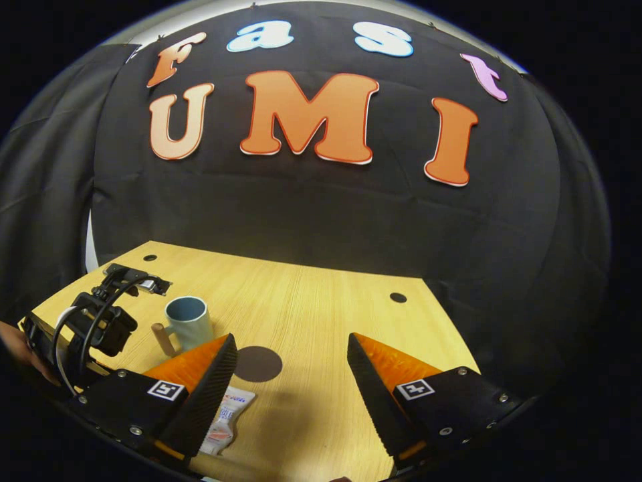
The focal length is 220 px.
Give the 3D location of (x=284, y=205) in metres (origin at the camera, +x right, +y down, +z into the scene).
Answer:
(-0.100, -0.115, 0.614)

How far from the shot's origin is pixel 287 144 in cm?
52.6

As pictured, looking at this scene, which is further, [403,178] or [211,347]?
[403,178]

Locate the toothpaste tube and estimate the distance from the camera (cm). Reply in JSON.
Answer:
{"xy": [225, 423], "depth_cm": 16.4}

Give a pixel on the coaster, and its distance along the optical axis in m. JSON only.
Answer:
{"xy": [257, 364], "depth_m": 0.299}

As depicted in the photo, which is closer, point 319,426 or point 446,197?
point 319,426

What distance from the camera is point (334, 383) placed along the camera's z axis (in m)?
0.283

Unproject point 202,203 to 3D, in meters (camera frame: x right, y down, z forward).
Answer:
(-0.377, -0.151, 0.636)

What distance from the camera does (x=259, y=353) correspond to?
0.325 m

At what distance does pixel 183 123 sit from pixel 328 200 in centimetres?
54.4

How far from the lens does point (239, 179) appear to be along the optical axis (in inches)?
23.18

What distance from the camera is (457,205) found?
0.544m

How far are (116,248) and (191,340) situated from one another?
85.4cm

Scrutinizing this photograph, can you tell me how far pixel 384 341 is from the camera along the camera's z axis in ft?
1.298

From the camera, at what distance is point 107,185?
0.575 metres

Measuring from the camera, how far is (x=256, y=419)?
193mm

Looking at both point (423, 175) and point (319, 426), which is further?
point (423, 175)

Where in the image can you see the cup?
(188,320)

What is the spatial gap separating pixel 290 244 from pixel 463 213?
54.3 cm

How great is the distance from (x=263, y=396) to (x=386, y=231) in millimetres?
544
